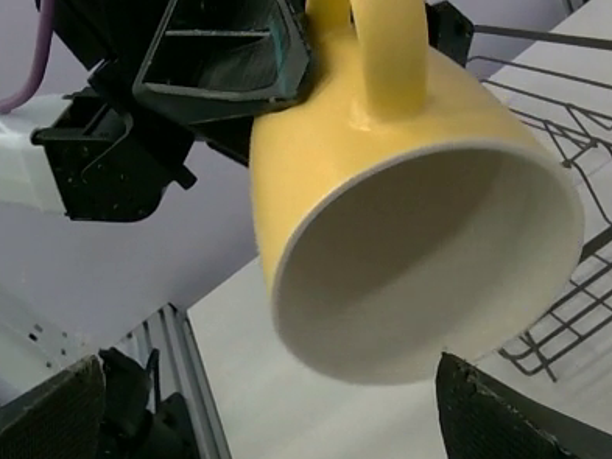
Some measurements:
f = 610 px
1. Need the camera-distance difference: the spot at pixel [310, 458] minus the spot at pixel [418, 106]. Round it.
~38 cm.
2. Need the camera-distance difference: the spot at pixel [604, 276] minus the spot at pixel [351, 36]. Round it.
~33 cm.
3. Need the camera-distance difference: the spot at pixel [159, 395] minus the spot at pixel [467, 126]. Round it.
~55 cm.
